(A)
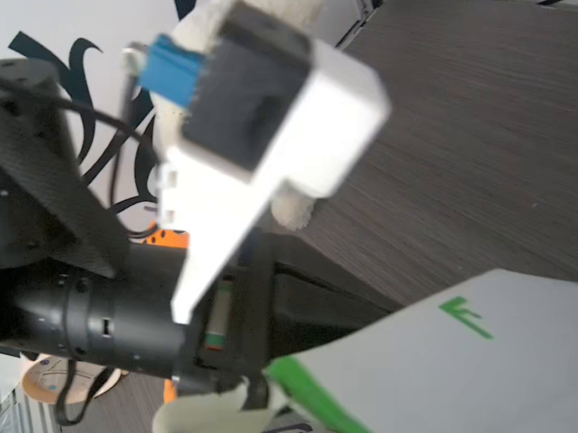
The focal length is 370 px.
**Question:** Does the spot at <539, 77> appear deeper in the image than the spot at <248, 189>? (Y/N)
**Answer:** Y

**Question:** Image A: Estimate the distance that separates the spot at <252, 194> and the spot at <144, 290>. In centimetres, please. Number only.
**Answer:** 6.7

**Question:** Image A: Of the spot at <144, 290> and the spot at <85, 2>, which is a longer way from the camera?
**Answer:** spot at <85, 2>

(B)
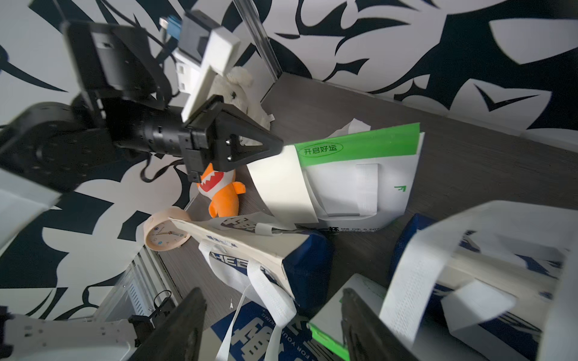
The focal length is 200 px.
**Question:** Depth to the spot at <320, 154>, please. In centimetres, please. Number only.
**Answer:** 24.1

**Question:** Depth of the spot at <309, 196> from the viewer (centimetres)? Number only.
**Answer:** 28.8

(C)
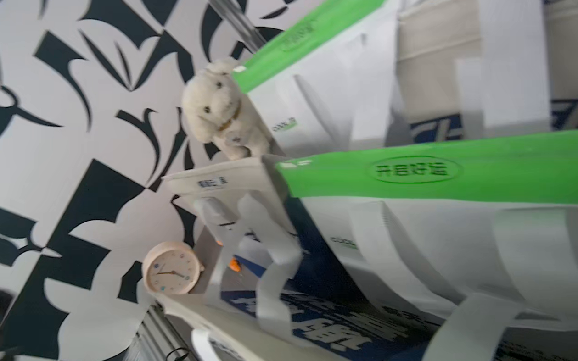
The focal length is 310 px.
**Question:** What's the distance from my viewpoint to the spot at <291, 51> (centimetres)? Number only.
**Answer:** 36.9

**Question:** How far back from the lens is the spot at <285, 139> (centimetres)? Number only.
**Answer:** 44.3

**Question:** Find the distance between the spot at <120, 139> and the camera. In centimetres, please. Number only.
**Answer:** 68.4

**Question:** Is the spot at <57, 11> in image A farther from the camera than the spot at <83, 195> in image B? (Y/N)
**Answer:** N

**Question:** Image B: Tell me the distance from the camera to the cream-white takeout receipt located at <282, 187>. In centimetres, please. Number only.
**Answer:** 29.1

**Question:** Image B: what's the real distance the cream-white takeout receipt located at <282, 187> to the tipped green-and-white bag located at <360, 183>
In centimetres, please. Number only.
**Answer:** 10.6

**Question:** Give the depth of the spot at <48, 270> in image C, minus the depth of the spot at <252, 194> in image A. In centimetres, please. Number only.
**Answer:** 50.4

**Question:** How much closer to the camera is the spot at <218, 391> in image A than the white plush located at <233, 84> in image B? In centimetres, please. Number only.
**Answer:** 37.1

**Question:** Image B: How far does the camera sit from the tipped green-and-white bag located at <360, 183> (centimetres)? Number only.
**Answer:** 26.4

